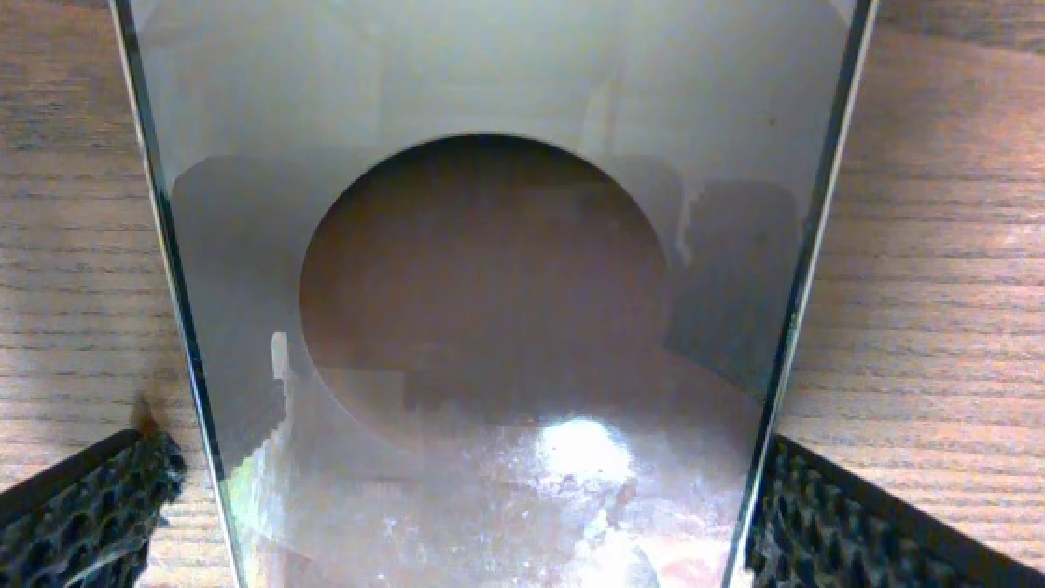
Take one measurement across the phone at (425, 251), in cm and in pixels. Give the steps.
Physical span ≈ 8.1 cm
Edge pixels: (165, 251), (816, 251)
Span in pixels = 816 − 165 = 651 px
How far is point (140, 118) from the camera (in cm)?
6.9
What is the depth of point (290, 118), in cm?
6.9
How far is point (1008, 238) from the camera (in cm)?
8.0
